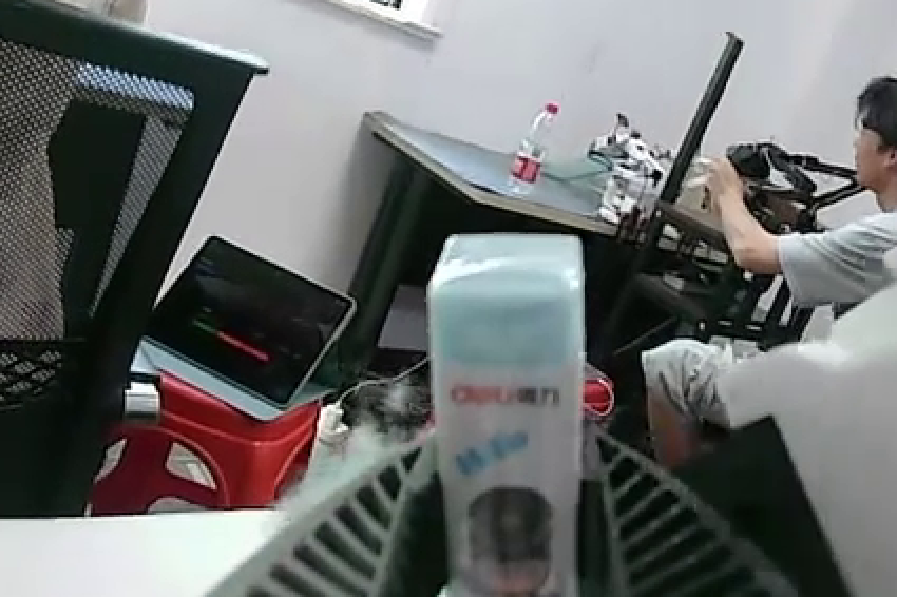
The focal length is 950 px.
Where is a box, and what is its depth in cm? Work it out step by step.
Position in the image: (509, 374)
Edge pixels: (442, 479), (579, 479)
Apparent span = 579 - 442 = 137 px
Real span ~ 1.7 cm
Distance from the camera = focal length * real span / apparent span = 950 * 1.7 / 137 = 11.8 cm
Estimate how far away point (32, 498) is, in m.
0.724
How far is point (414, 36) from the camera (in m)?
2.188
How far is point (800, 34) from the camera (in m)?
2.719
